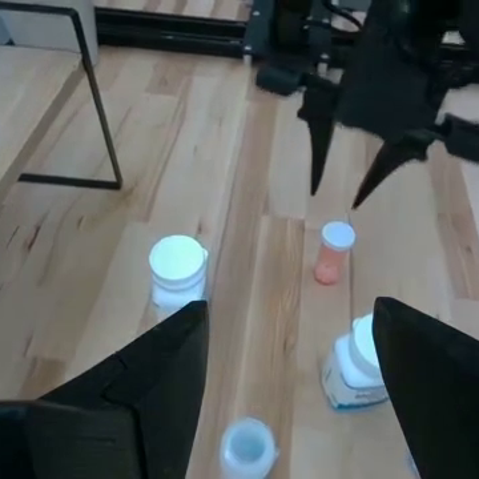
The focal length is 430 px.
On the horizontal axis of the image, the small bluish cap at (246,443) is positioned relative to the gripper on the left.
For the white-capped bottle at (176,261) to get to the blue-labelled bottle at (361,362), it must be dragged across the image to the right.
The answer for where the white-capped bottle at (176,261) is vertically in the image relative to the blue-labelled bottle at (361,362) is up.
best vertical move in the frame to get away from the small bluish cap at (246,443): up
